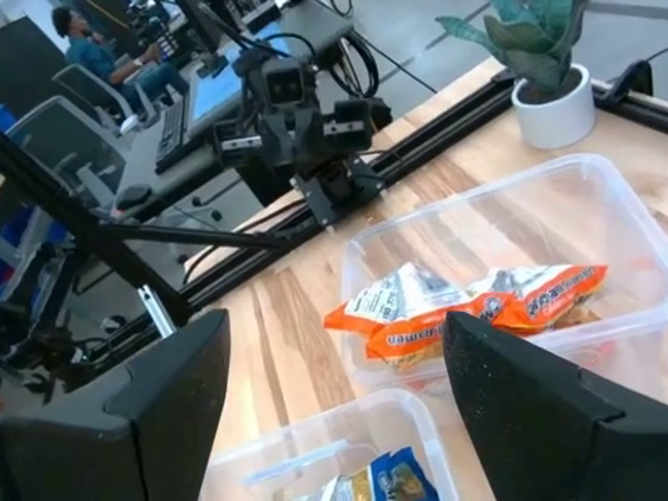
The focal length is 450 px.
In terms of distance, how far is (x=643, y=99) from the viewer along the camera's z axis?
2.071ft

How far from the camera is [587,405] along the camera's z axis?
0.07m

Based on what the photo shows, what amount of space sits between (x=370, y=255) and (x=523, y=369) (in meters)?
0.44

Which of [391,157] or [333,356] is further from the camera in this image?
[391,157]

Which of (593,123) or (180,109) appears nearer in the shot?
(593,123)

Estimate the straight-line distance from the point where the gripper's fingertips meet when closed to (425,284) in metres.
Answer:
0.27

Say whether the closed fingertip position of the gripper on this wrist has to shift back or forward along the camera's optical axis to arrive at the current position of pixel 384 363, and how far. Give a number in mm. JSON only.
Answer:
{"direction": "forward", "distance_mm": 265}

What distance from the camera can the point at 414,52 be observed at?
10.757 ft

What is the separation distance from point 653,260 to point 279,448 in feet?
1.06

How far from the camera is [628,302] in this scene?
46.8 cm

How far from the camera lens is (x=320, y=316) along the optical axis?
0.66m

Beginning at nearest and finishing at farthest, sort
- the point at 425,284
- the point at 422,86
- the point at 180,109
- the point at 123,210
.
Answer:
1. the point at 425,284
2. the point at 123,210
3. the point at 180,109
4. the point at 422,86

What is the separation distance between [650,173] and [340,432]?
482 millimetres

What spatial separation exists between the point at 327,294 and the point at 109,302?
269.0 centimetres

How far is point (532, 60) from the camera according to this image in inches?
23.00

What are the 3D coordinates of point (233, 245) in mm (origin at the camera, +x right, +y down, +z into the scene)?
(-174, -8, 765)

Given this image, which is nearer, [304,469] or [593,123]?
[304,469]

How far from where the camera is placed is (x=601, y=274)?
41.5cm

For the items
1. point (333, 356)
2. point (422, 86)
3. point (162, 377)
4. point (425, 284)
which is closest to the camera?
point (162, 377)

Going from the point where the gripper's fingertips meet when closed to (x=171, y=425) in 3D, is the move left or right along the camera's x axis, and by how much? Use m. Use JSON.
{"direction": "left", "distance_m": 0.027}

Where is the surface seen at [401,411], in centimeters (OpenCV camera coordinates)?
(5.1, 12.4, 35.0)

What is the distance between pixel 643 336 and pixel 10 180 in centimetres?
72.3

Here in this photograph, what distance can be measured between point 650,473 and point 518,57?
62.0 cm

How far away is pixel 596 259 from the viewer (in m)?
0.52

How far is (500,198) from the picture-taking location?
46.0cm

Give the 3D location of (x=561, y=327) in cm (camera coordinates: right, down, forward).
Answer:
(19.2, 6.6, 39.9)

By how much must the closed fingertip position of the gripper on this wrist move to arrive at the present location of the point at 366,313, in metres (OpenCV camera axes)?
(0.025, 0.035, 0.280)
